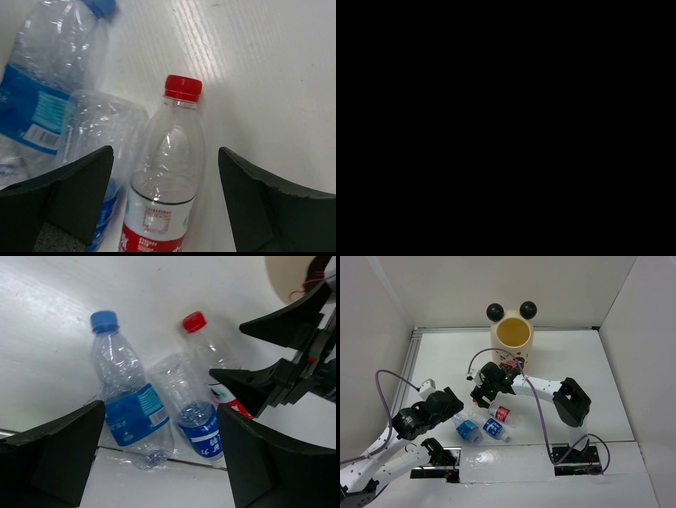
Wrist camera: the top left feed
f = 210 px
> Can you confirm the jaws are lined up with the red-capped bottle at (173, 157) to within 0.014 m? (yes/no)
No.
> How far should I advance the hand so its fingertips are level with the red-capped bottle at (173, 157)? Roughly is fine. Reply in plain English.
0.01 m or so.
